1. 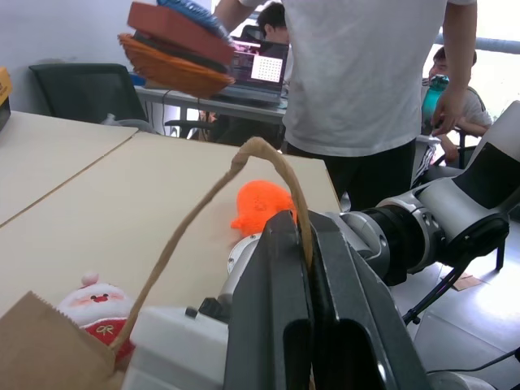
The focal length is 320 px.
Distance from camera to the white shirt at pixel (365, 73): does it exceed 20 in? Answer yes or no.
Yes.
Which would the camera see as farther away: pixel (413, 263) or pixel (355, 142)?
Pixel (355, 142).
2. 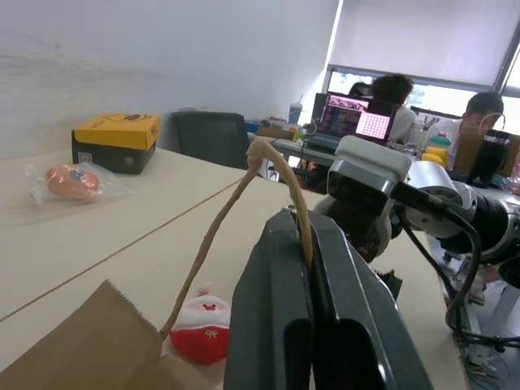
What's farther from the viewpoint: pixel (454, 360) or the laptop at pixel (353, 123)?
The laptop at pixel (353, 123).
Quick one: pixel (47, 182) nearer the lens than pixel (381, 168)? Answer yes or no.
No.
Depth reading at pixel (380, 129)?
54.1 in.
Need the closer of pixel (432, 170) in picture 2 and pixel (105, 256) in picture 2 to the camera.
Pixel (432, 170) in picture 2.
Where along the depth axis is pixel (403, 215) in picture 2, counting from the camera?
12.5 in.
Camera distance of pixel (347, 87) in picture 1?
31.9 in.
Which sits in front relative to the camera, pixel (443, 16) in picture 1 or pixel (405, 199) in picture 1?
Pixel (405, 199) in picture 1.
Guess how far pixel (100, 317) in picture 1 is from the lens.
9.8 in.
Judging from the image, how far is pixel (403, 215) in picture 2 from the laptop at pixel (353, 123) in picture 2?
45.3 in.
